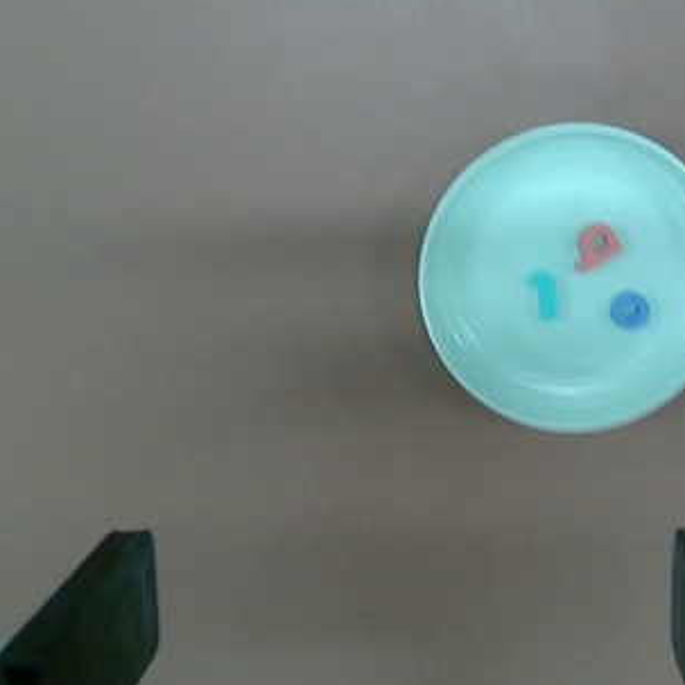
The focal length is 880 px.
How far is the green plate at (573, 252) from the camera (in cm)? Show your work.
True span ≈ 19.8 cm
Opposite edges: (467, 169), (683, 385)
Span in the image = sqrt((683 - 467)^2 + (385 - 169)^2) = 305 px
Depth = focal length * true span / span in the image = 880 * 19.8 / 305 = 57.1 cm
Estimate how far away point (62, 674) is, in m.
0.116
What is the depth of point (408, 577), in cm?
60.9
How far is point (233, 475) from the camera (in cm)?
59.5
